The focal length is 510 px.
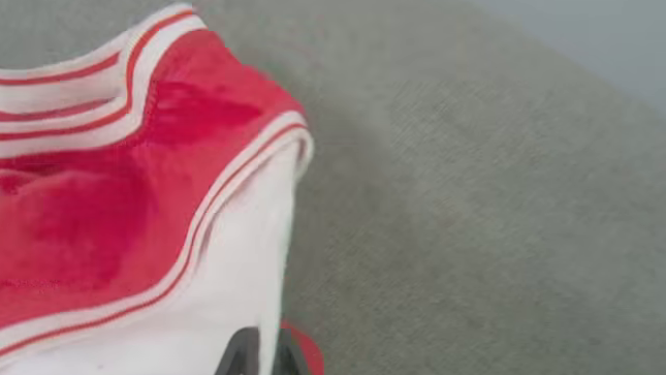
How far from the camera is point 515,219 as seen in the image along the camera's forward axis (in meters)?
0.20

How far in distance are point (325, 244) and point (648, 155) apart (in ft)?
0.42

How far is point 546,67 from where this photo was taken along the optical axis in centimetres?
24.2

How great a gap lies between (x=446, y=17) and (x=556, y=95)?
2.49 inches

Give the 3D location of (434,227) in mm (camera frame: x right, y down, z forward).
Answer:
(38, 16, 201)

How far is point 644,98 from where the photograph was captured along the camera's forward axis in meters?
0.23

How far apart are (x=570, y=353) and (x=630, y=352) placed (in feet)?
0.06

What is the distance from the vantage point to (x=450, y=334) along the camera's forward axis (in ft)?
0.58

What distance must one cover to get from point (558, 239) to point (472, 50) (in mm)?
97

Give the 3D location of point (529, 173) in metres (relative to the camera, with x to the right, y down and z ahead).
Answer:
(0.075, -0.004, 0.214)

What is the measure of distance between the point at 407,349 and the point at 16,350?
5.21 inches

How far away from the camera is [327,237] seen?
0.20 meters

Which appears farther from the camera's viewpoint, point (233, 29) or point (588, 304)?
point (233, 29)

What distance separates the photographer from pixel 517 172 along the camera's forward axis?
0.21m

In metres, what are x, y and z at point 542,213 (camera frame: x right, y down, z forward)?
(0.078, 0.011, 0.204)

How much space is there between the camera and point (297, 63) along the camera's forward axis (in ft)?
0.83

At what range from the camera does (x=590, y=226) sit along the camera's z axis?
0.20 meters

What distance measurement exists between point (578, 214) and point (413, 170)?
0.204 feet

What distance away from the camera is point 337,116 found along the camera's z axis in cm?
23.5
